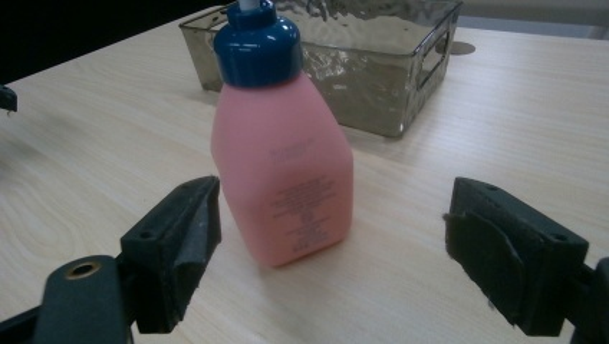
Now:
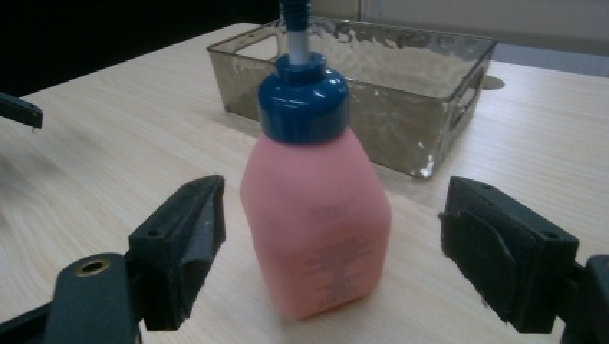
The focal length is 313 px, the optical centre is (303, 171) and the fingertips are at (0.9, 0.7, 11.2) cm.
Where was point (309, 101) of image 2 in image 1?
[261, 44]
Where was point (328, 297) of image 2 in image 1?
[299, 242]
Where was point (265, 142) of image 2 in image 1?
[226, 91]
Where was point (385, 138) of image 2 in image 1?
[355, 101]
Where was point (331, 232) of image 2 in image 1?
[292, 172]
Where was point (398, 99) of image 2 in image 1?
[363, 60]
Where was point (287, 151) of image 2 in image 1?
[245, 95]
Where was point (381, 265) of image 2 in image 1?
[349, 212]
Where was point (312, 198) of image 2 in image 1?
[271, 139]
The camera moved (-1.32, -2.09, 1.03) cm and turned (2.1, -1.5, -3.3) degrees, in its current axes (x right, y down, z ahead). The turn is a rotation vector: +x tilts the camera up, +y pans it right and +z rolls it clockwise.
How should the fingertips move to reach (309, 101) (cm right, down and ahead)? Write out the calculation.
Match in image 1: (261, 44)
Lens distortion: small
Without the rotation = (261, 44) rotated by (-2.1, 1.5, 3.3) degrees = (277, 56)
Disparity in y = 56 - 101 = -45 px
Pixels from centre = 56 - 171 = -115 px
Depth = (focal length · move down - pixels from centre · move ahead) / disparity = (313 · (-2.09) - (-115) · 1.03) / (-45) = (-654.17 - (-118.45)) / (-45) = -535.72 / (-45) = 11.9 cm
Right of the camera = (x - centre x) · depth / focal length = (309 - 303) · 11.9 / 313 = 0.2 cm
Down from the camera = (y - centre y) · depth / focal length = (101 - 171) · 11.9 / 313 = -2.7 cm
Offset = (right, down, depth) - fingertips = (0.2, -2.7, 11.9) - (0.9, 0.7, 11.2) = (-0.7, -3.4, 0.7) cm
Is that point where the fingertips would close? no
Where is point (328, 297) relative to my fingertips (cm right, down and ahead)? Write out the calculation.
Match in image 1: (299, 242)
Lens distortion: small
Without the rotation = (299, 242) rotated by (-2.1, 1.5, 3.3) degrees = (303, 254)
Disparity in y = 254 - 297 = -43 px
Pixels from centre = 254 - 171 = 83 px
Depth = (focal length · move down - pixels from centre · move ahead) / disparity = (313 · (-2.09) - 83 · 1.03) / (-43) = (-654.17 - 85.49) / (-43) = -739.66 / (-43) = 17.2 cm
Right of the camera = (x - centre x) · depth / focal length = (328 - 303) · 17.2 / 313 = 1.4 cm
Down from the camera = (y - centre y) · depth / focal length = (297 - 171) · 17.2 / 313 = 6.9 cm
Offset = (right, down, depth) - fingertips = (1.4, 6.9, 17.2) - (0.9, 0.7, 11.2) = (0.5, 6.2, 6.0) cm
Is that point where the fingertips would close? no
